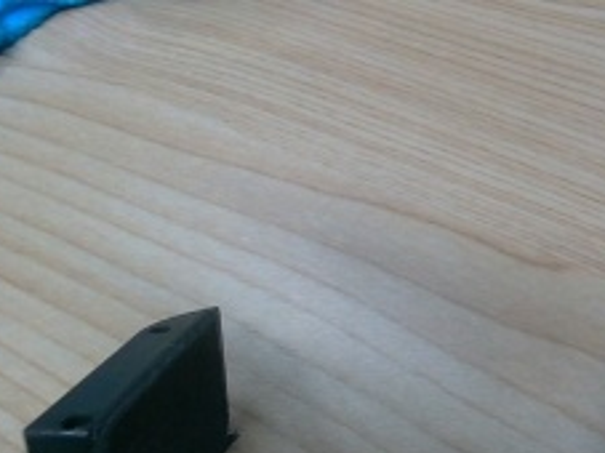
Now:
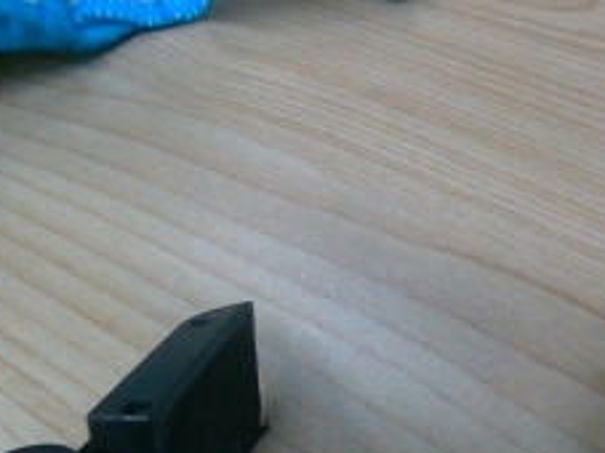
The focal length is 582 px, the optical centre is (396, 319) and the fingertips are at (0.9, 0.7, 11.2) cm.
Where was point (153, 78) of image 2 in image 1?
[70, 47]
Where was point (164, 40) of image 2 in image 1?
[82, 11]
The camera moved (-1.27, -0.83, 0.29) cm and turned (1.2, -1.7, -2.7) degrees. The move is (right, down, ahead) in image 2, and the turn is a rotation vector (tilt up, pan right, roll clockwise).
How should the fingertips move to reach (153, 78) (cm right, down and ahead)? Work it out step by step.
Same point in image 1: (70, 47)
Lens distortion: small
Corrected for the turn = (70, 47) rotated by (-1.2, 1.7, 2.7) degrees = (108, 52)
Parallax in x = 108 − 153 = -45 px
Pixels from centre = 108 − 396 = -288 px
Depth = (focal length × move right − pixels from centre × move ahead) / parallax = (582 × (-1.27) − (-288) × 0.29) / (-45) = (-739.14 − (-83.52)) / (-45) = -655.62 / (-45) = 14.6 cm
Right of the camera = (x − centre x) × depth / focal length = (153 − 396) × 14.6 / 582 = -6.1 cm
Down from the camera = (y − centre y) × depth / focal length = (78 − 319) × 14.6 / 582 = -6.0 cm
Offset = (right, down, depth) − fingertips = (-6.1, -6.0, 14.6) − (0.9, 0.7, 11.2) = (-7.0, -6.7, 3.4) cm
Is that point where the fingertips would close? no
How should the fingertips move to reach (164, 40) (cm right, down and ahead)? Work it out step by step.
Same point in image 1: (82, 11)
Lens distortion: small
Corrected for the turn = (82, 11) rotated by (-1.2, 1.7, 2.7) degrees = (121, 17)
Parallax in x = 121 − 164 = -43 px
Pixels from centre = 121 − 396 = -275 px
Depth = (focal length × move right − pixels from centre × move ahead) / parallax = (582 × (-1.27) − (-275) × 0.29) / (-43) = (-739.14 − (-79.75)) / (-43) = -659.39 / (-43) = 15.3 cm
Right of the camera = (x − centre x) × depth / focal length = (164 − 396) × 15.3 / 582 = -6.1 cm
Down from the camera = (y − centre y) × depth / focal length = (40 − 319) × 15.3 / 582 = -7.3 cm
Offset = (right, down, depth) − fingertips = (-6.1, -7.3, 15.3) − (0.9, 0.7, 11.2) = (-7.0, -8.0, 4.1) cm
Is that point where the fingertips would close? no
